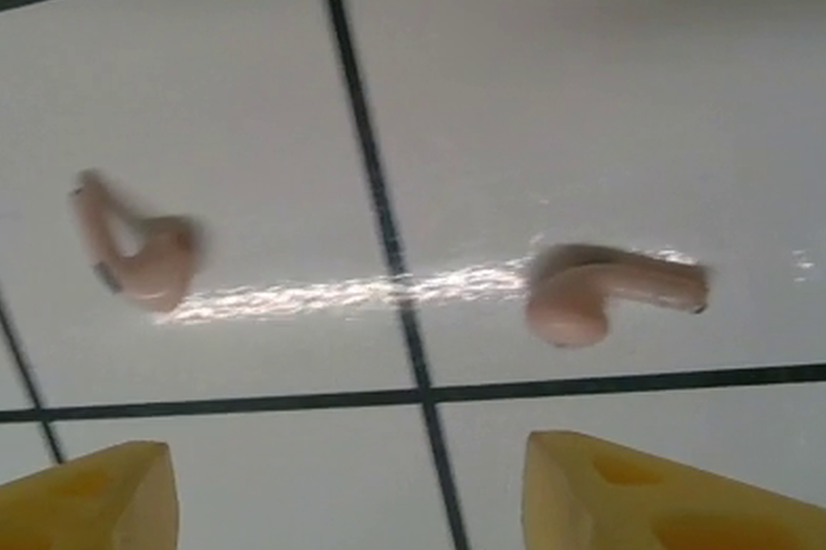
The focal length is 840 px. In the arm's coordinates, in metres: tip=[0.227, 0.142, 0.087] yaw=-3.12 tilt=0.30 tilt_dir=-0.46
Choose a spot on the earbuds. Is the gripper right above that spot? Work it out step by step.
Earbuds: pixel (140, 251)
Spot straight below the gripper: (447, 226)
Error right in the image ≈ -0.064 m
Error up in the image ≈ -0.009 m
Image right, in the arm's axes = (cos(yaw), sin(yaw)) = (cos(-3.12), sin(-3.12)) = (-1.000, -0.022)
Image up, in the arm's axes = (-sin(yaw), cos(yaw)) = (0.022, -1.000)
Move = error right * image right + error up * image up = -0.064 * (-1.000, -0.022) + (-0.009) * (0.022, -1.000) = (0.064, 0.010) m
New position = tip + move = (0.227, 0.142) + (0.064, 0.010) = (0.291, 0.152) m
Distance to move = sqrt(0.064^2 + 0.010^2) = 0.065 m
Lined up (within 0.02 m)? 0.065 >= 0.02, so no
